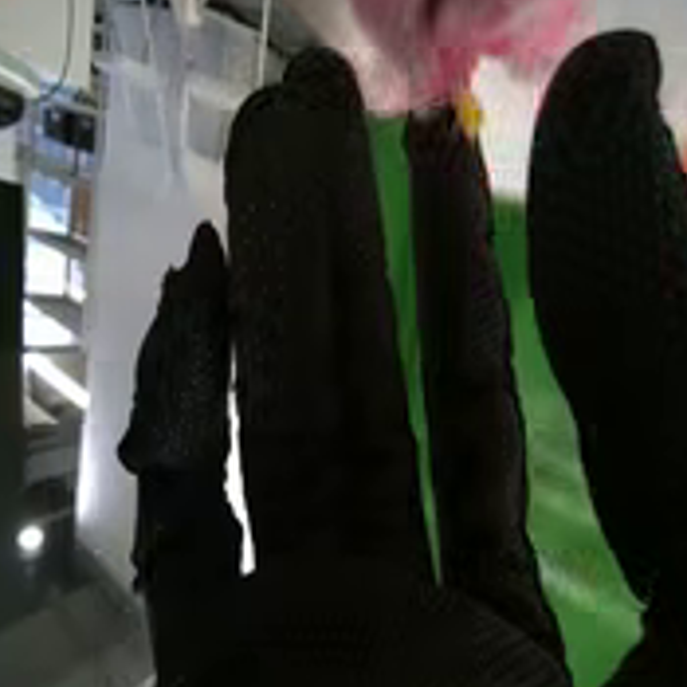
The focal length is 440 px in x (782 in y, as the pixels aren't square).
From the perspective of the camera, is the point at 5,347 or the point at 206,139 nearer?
the point at 5,347

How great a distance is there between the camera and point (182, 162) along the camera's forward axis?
2.758 meters

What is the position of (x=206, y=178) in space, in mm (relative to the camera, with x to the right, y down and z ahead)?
(-852, -575, 2770)

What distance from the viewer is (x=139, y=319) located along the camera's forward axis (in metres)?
3.035

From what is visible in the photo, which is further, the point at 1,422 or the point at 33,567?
the point at 33,567

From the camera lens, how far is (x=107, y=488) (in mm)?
3205

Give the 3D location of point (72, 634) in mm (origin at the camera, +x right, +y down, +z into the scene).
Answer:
(-1844, 1113, 2999)

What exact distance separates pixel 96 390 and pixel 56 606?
2.959ft

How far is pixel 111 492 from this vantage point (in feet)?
10.470

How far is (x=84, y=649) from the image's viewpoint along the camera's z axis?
2.916 m

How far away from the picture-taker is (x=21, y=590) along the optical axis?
319.7 cm

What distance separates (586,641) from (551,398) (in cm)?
35.9

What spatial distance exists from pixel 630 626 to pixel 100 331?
10.774 feet

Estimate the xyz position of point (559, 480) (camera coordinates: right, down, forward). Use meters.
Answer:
(0.558, 0.200, 1.130)

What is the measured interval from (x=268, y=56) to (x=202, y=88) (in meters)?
0.451

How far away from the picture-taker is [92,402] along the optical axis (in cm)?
325.7

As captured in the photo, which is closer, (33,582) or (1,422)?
(1,422)

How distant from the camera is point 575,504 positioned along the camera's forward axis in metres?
1.115

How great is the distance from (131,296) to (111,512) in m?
0.904

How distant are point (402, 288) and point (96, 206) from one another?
274.2cm

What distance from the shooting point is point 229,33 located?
8.668ft
